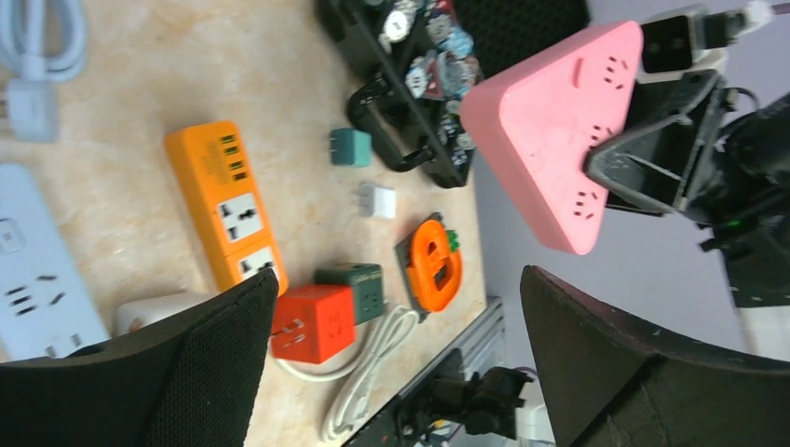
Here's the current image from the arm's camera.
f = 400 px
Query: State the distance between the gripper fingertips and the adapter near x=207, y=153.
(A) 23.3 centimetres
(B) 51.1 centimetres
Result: A
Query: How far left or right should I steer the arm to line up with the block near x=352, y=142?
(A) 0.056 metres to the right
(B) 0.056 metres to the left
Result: B
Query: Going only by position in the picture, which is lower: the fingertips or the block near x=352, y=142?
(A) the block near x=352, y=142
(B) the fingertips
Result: B
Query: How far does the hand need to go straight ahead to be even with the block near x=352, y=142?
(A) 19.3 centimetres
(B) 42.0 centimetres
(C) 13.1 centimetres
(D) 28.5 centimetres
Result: D
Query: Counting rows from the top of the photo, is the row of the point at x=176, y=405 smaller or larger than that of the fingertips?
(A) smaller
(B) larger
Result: B
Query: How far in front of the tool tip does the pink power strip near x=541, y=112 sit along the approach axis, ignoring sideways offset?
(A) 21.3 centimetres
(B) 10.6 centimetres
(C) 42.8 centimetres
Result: B
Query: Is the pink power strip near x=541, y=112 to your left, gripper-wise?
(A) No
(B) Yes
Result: A
